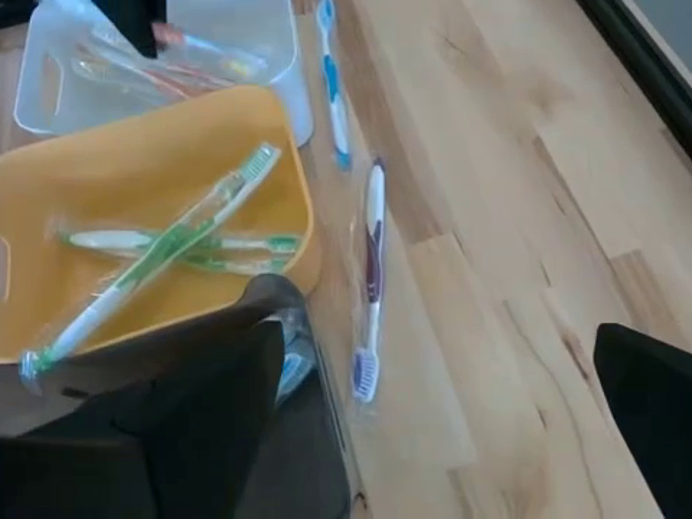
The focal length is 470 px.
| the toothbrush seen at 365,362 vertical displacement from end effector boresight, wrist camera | 11 centimeters down. |
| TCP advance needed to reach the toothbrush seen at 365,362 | 17 centimeters. |
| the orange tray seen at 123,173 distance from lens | 33 centimeters. |
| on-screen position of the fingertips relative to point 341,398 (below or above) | Above. |
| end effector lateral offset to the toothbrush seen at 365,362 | 3 centimeters to the left. |
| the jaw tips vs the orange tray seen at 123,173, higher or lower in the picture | Lower. |
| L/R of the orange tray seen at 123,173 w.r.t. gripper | Left. |
